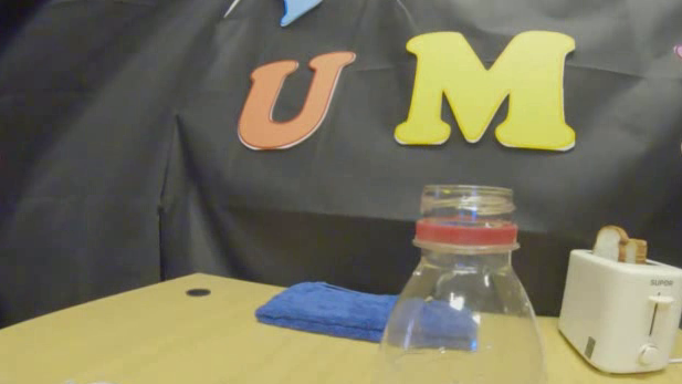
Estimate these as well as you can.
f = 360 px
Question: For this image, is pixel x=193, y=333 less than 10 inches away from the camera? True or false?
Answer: false

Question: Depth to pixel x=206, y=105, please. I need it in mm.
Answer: 1104 millimetres

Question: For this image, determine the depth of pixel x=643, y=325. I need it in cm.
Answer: 27.3 centimetres

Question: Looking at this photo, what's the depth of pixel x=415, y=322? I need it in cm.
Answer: 9.3 centimetres

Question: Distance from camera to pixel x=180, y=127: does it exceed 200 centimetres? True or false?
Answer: false

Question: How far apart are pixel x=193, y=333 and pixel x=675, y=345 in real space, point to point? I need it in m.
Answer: 0.758 metres

